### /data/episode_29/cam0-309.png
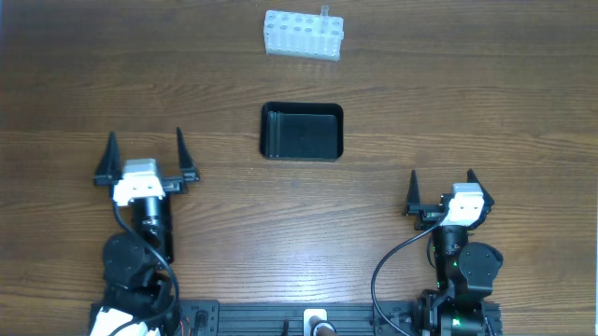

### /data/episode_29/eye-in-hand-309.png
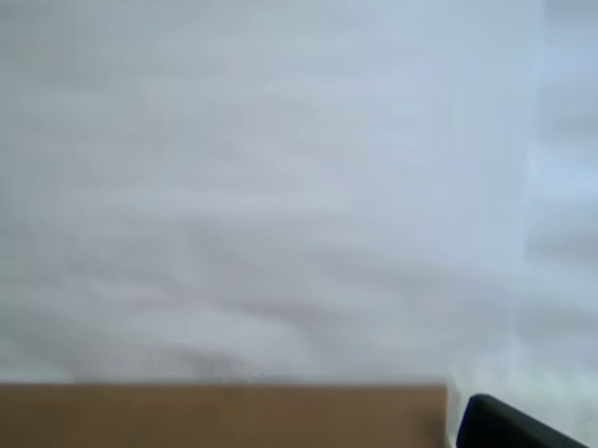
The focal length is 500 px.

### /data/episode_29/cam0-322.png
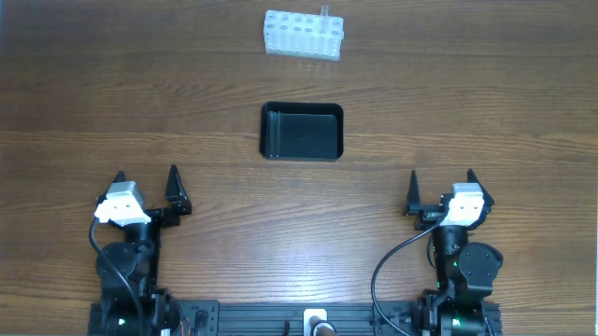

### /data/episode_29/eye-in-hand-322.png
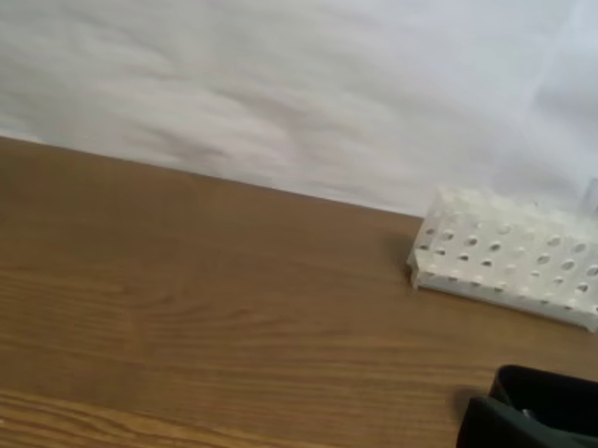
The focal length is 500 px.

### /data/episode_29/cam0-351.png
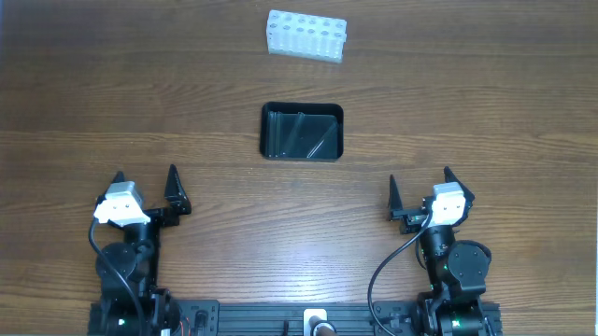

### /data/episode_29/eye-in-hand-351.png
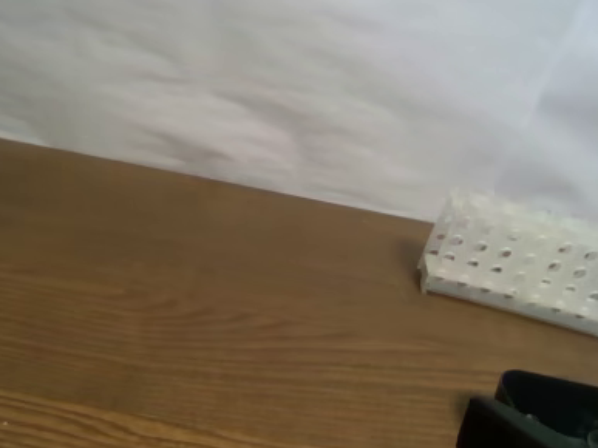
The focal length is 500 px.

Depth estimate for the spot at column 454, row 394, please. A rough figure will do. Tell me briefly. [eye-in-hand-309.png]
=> Somewhere near 0.49 metres.
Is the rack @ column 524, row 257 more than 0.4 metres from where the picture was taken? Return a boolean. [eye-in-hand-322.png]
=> true
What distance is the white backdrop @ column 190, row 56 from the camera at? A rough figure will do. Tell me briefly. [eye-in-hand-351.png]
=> 0.57 metres from the camera.
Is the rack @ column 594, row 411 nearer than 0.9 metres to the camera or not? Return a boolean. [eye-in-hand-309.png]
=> true
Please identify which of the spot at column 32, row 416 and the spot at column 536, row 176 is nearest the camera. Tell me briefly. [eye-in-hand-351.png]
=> Going with the spot at column 32, row 416.
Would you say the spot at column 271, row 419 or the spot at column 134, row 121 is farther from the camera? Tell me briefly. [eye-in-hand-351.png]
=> The spot at column 134, row 121 sits farther back.
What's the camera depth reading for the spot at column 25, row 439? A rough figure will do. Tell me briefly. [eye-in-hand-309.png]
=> It's about 0.51 metres away.
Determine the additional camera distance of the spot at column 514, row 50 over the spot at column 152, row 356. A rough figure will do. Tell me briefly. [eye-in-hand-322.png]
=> Estimated 0.26 metres.
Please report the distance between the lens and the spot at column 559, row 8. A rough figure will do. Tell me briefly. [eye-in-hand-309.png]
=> About 0.56 metres from the camera.
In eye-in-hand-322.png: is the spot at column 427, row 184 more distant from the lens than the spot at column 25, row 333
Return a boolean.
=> true
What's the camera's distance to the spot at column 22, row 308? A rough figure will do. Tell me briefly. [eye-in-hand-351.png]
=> The depth is 0.35 metres.
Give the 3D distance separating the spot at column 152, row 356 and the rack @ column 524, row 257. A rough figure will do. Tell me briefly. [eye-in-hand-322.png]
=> That's roughly 0.35 metres.
